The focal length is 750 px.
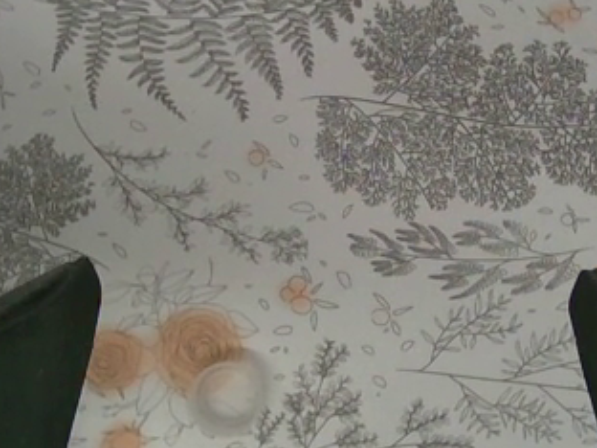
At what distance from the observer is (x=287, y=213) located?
0.35 m

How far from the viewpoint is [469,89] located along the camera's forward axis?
0.35 metres

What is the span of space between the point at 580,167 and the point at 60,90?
0.823ft

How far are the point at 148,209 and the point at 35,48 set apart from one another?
9.7cm

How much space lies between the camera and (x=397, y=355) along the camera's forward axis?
0.35 meters

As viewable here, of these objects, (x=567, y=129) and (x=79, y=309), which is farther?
(x=567, y=129)

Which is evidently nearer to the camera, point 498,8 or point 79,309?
point 79,309

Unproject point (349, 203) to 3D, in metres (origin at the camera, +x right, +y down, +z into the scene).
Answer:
(0.024, -0.010, 0.353)

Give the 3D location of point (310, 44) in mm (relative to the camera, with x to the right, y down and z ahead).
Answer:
(6, -86, 358)

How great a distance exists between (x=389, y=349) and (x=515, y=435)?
0.07 m

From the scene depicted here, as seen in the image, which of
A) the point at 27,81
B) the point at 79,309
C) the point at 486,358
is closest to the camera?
the point at 79,309

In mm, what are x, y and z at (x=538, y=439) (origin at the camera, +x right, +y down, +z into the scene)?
(110, 98, 341)

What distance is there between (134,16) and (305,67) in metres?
0.09

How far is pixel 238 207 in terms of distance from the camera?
357 millimetres

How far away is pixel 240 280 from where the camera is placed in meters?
0.35

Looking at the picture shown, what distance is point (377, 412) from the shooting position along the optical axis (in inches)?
13.68

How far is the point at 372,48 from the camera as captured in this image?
1.169 feet

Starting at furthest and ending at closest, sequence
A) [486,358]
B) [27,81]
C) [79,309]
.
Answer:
[27,81] → [486,358] → [79,309]

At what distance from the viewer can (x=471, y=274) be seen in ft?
1.14

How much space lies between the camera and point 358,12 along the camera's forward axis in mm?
358

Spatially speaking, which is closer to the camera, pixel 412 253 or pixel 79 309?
pixel 79 309

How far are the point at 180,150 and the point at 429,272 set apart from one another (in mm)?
131

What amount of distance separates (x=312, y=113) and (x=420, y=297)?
0.10 metres
